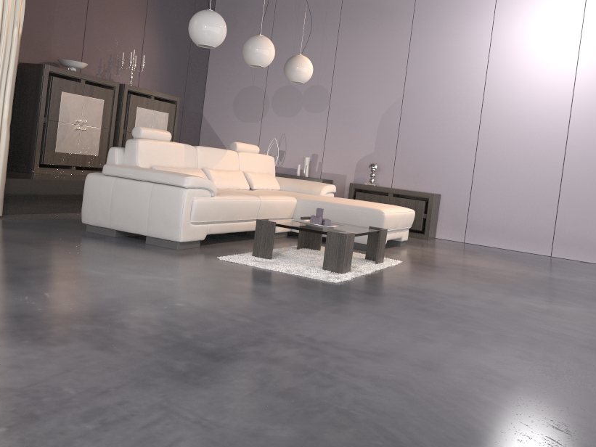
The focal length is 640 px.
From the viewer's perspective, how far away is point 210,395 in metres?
1.92

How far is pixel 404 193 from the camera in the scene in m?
7.74

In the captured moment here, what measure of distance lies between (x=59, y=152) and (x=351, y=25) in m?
4.11

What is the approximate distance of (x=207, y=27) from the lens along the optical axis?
16.3ft

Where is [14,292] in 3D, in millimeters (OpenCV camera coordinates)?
(-1235, 301, 2835)

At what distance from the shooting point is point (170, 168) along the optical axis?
5207mm

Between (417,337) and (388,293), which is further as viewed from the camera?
(388,293)

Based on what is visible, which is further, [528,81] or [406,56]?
[406,56]

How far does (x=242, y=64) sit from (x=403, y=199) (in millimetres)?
3164

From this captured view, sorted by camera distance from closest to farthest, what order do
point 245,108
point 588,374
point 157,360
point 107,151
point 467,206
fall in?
point 157,360 < point 588,374 < point 107,151 < point 467,206 < point 245,108

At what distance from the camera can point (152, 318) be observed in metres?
2.69

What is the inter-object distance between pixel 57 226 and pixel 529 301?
3523 millimetres

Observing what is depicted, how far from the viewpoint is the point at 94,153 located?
6.98 m

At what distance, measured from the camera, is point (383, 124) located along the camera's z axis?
824 cm

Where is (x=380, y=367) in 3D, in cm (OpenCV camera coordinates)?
(31, 53, 240)

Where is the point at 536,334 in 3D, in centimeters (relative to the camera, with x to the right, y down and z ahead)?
(120, 56, 326)

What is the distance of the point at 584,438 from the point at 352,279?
2.36 metres

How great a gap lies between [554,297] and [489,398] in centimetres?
260

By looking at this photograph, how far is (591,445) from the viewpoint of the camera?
1.90 metres

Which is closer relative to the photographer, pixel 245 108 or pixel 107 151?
pixel 107 151

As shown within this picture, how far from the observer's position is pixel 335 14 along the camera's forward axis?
8475 millimetres

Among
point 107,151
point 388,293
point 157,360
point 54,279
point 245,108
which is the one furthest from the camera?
point 245,108

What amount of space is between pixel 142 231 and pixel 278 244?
1.30 m
